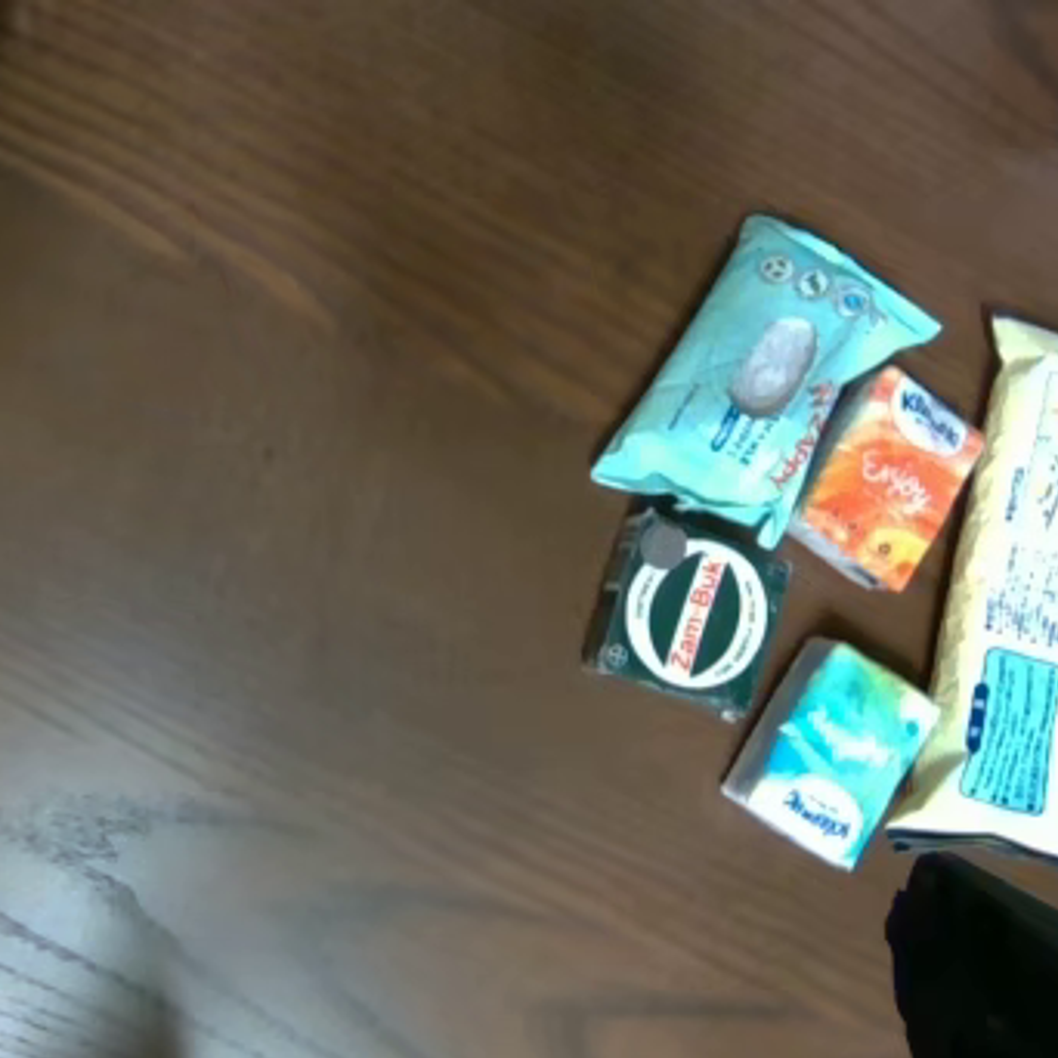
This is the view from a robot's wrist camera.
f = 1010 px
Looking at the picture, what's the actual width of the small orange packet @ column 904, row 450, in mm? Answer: 53 millimeters
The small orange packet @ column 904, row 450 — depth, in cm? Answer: 38.1 centimeters
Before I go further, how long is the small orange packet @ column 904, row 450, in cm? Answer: 7.5 centimeters
